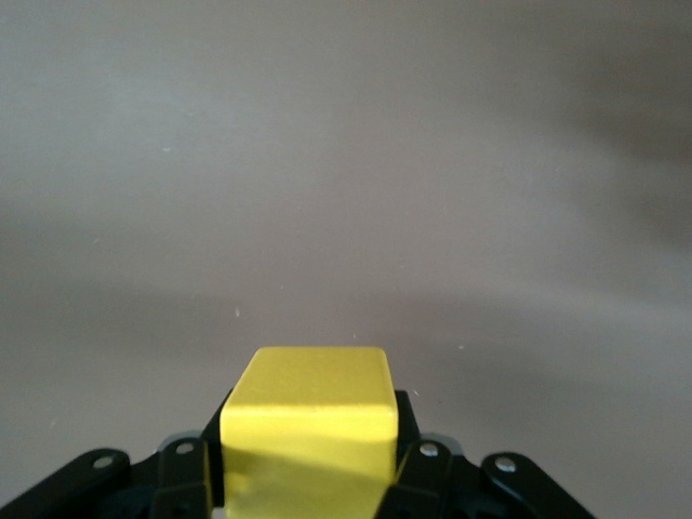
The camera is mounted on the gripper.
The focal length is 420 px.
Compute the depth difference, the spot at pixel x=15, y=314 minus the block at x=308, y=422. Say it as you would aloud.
two hundred forty millimetres
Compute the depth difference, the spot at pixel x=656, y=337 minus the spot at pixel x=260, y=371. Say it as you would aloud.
two hundred sixteen millimetres
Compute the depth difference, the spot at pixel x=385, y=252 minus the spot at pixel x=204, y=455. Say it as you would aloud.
two hundred thirty-three millimetres
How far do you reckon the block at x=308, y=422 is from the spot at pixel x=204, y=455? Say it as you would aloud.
thirty millimetres
